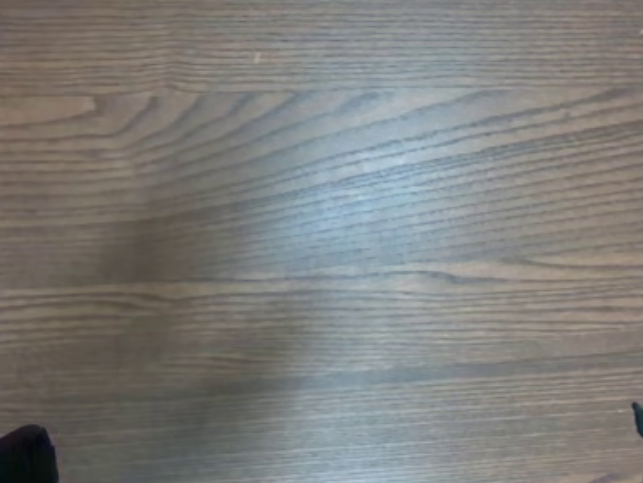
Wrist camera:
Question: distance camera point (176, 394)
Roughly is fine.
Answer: 38 centimeters.

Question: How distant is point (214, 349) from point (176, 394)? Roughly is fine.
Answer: 4 centimeters.

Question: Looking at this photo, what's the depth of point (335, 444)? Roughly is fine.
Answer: 39 centimeters.

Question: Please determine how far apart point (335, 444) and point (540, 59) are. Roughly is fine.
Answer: 31 centimeters.

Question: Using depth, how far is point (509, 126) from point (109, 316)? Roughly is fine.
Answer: 30 centimeters.

